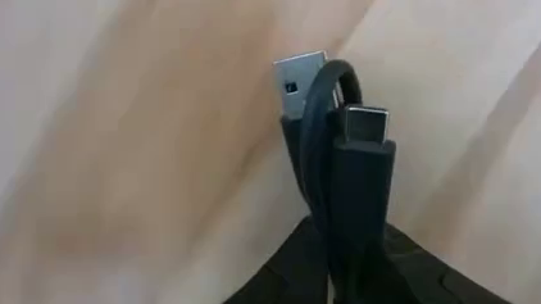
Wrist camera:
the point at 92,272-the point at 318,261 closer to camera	The point at 318,261.
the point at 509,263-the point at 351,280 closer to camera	The point at 351,280.
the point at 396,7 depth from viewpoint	3.7 in.
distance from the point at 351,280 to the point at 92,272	2.4 in.
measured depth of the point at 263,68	3.7 in.
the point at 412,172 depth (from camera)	4.2 in.
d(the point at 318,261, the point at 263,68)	1.7 in.
